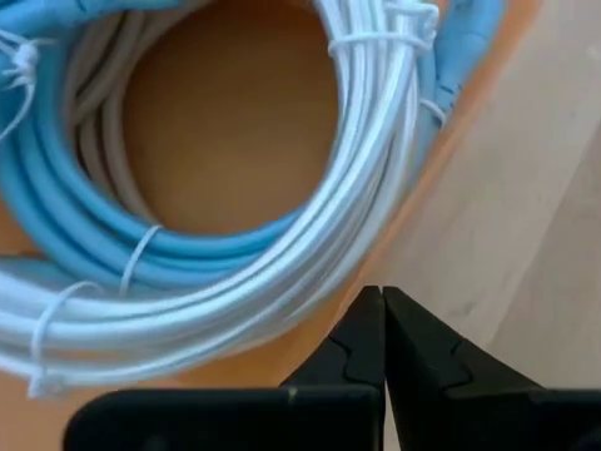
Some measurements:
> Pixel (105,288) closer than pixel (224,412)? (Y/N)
N.
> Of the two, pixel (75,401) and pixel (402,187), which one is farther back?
Pixel (75,401).
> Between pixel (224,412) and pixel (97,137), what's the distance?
Approx. 164 millimeters.
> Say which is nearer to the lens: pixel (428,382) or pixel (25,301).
Pixel (428,382).
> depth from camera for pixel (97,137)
Approx. 172 millimeters.
